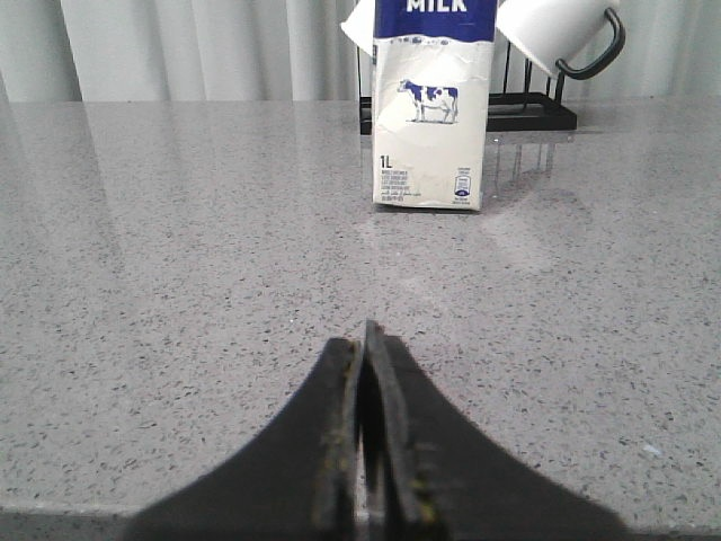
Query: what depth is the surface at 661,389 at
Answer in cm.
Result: Its depth is about 21.8cm.
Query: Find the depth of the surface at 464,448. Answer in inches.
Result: I'd say 2.9in.
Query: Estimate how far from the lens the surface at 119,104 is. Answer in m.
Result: Its depth is about 0.751m.
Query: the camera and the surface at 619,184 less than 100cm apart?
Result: yes
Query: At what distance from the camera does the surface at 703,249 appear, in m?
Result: Looks like 0.325m.
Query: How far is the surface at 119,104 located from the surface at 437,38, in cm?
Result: Looks like 56.2cm.
